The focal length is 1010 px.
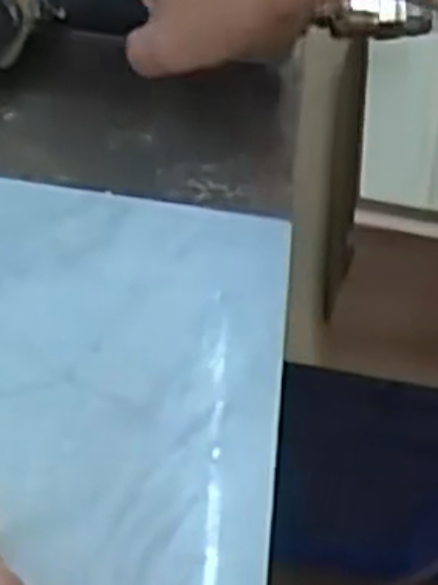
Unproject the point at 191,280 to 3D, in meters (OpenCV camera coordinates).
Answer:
(-0.012, -0.005, 0.442)

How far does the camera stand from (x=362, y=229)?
27.06 inches

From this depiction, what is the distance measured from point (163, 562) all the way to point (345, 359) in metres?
0.408

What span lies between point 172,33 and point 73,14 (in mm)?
73

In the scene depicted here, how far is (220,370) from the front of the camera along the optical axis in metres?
0.417

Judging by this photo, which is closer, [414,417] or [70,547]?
[70,547]

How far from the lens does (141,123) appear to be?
50.6cm

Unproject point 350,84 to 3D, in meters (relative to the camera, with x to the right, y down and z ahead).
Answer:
(0.077, -0.122, 0.613)

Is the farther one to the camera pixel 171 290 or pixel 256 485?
pixel 171 290

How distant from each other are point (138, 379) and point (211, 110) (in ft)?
0.540

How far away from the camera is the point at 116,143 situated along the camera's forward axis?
1.647ft

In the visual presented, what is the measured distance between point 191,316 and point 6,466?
103 mm

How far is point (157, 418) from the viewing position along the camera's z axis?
1.321 feet

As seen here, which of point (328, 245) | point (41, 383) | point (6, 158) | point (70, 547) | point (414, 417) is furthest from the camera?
point (414, 417)

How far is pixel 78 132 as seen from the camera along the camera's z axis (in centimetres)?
50.3

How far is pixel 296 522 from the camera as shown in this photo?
0.981 metres

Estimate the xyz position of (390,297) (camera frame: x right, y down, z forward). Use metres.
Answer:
(0.122, 0.005, 0.734)

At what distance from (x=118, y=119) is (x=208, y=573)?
0.786ft

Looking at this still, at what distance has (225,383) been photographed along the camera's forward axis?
1.362ft

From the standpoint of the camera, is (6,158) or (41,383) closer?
(41,383)

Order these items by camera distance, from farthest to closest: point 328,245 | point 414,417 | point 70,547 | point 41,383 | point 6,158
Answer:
point 414,417 > point 328,245 > point 6,158 > point 41,383 > point 70,547

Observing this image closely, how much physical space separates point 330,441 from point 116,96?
1.611ft

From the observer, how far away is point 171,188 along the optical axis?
0.492m
